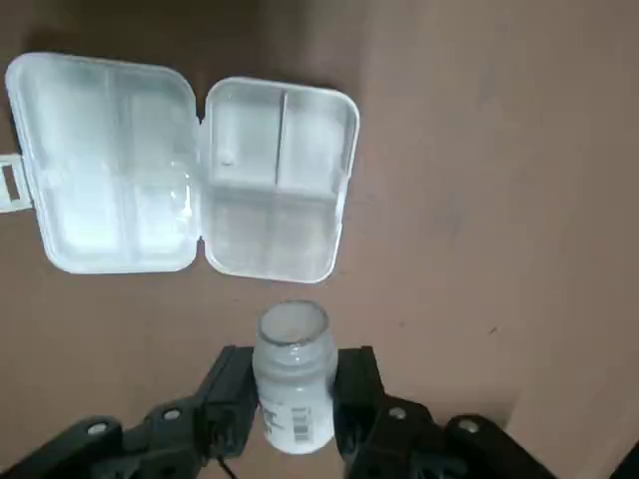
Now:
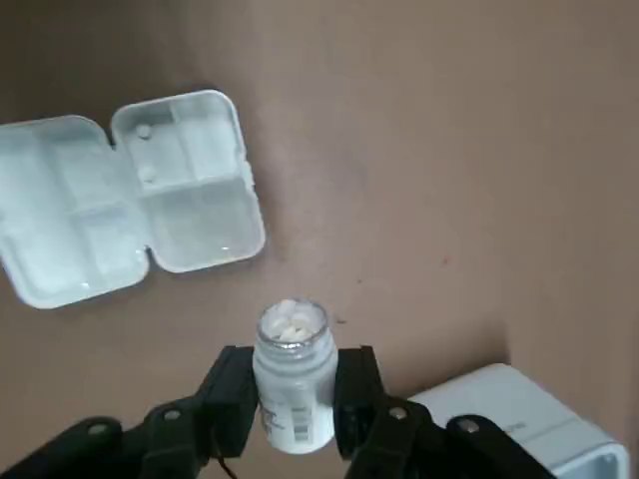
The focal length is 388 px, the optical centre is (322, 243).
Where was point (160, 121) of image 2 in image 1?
[264, 106]
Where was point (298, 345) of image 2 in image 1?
moved
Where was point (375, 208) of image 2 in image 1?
[451, 262]
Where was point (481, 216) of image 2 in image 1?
[550, 300]
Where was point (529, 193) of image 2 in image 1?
[608, 293]
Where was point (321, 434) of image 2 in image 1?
moved
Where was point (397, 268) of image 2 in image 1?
[444, 325]
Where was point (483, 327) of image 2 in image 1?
[496, 398]
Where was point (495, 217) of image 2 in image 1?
[563, 305]
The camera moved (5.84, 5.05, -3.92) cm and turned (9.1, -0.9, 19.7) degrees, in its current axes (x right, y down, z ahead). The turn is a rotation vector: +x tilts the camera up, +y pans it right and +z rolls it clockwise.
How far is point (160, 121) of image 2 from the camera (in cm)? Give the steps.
Match in image 1: (264, 106)
Lens distortion: small
Without the rotation = (264, 106) rotated by (-9.1, 0.9, -19.7) degrees = (241, 196)
Disparity in x = 241 − 160 = 81 px
Pixels from centre = 241 − 322 = -81 px
Depth = (focal length × move right − pixels from centre × move ahead) ÷ disparity = (388 × 5.84 − (-81) × (-3.92)) ÷ 81 = (2265.92 − 317.52) ÷ 81 = 1948.4 ÷ 81 = 24.1 cm
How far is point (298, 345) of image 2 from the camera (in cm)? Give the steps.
Match in image 1: it moved, so can't triangulate
Depth by eye ≈ 11.4 cm
